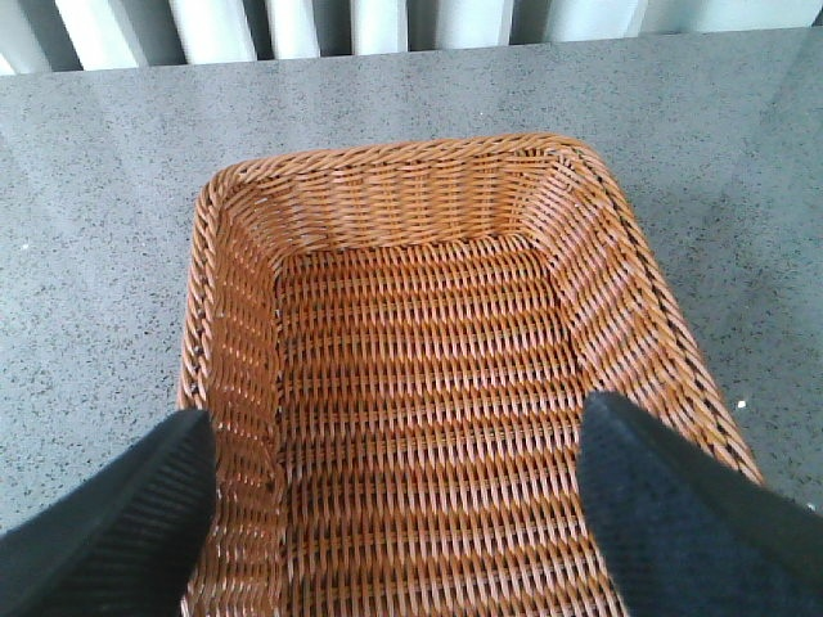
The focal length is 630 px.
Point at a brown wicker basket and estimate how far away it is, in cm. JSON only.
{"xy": [233, 207], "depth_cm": 37.4}
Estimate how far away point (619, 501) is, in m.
0.095
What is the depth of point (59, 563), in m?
0.065
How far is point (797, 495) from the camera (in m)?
0.329
